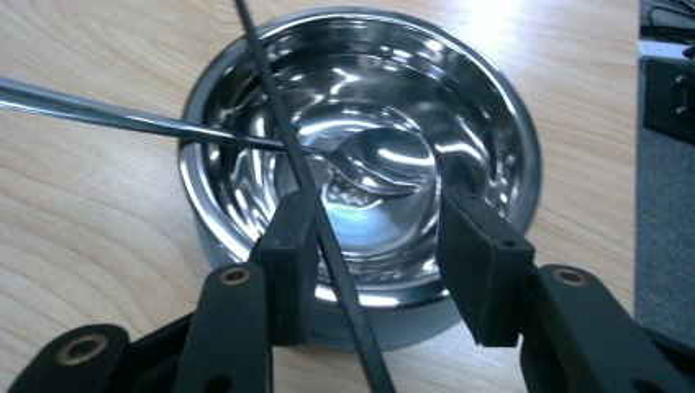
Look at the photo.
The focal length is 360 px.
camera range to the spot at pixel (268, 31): 0.15 m.
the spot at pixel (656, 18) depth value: 1.27 m.
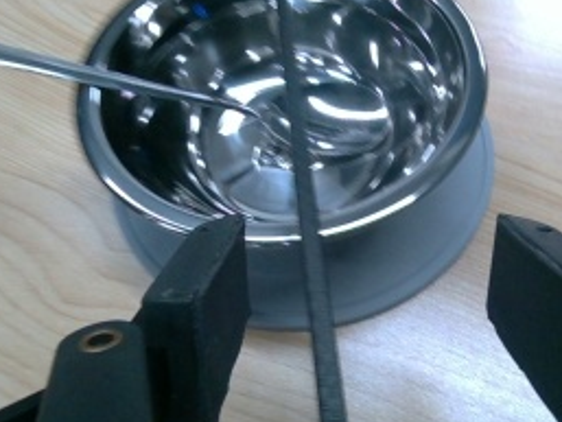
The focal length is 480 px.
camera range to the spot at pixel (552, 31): 0.22 m.
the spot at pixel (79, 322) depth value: 0.18 m.
